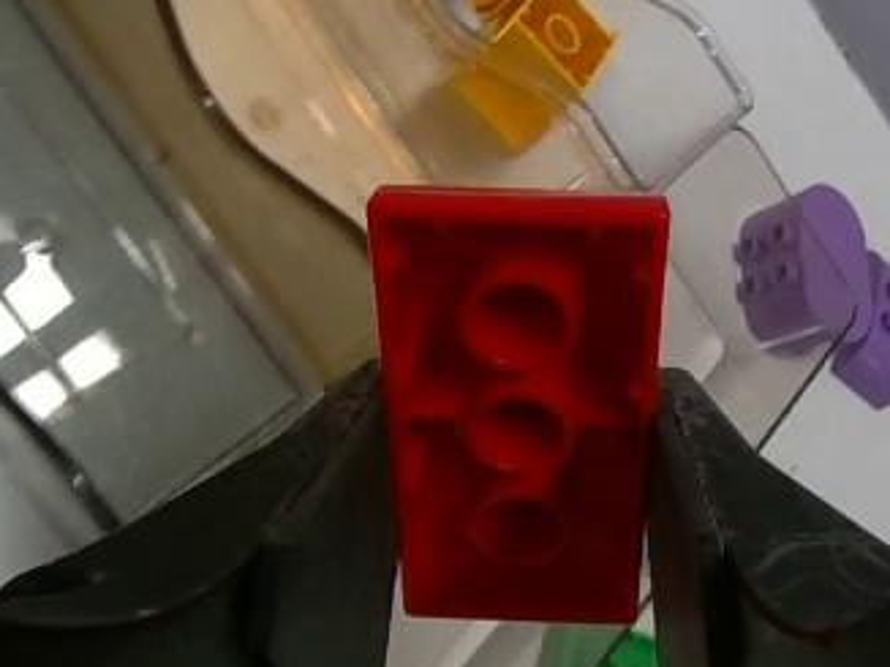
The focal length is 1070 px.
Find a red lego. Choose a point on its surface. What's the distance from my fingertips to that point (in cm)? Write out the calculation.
Where the fingertips would meet: pixel (526, 392), depth ≈ 14.9 cm
Red lego: pixel (521, 300), depth ≈ 11.8 cm
Forward = object depth − fingertip depth = 11.8 − 14.9 = -3.1 cm
Right of the fingertips ≈ 0.1 cm
Down from the fingertips ≈ -1.4 cm
Distance = √(forward² + right² + down²) = √((-3.1)² + 0.1² + (-1.4)²) = 3.4 cm
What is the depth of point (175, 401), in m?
0.27
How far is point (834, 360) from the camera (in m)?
0.43
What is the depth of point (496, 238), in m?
0.11
